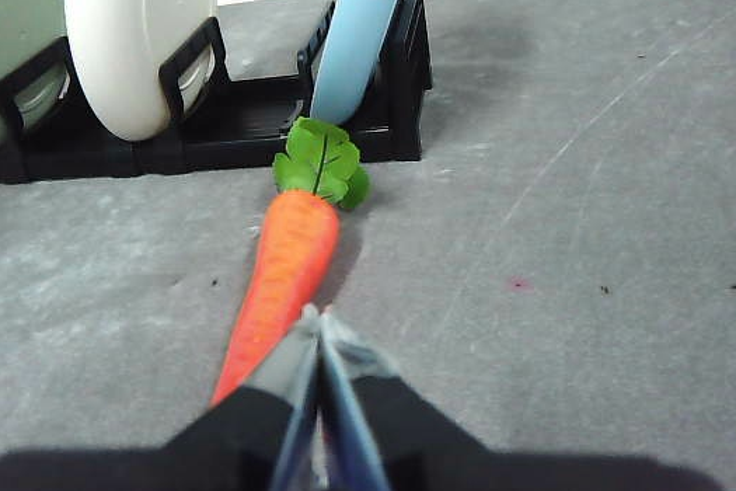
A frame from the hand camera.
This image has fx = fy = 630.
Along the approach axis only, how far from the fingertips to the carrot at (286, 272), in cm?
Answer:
14.8 centimetres.
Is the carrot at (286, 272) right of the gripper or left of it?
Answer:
That's left.
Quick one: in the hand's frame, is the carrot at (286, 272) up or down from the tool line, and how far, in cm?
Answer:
Shift 6.4 centimetres down.
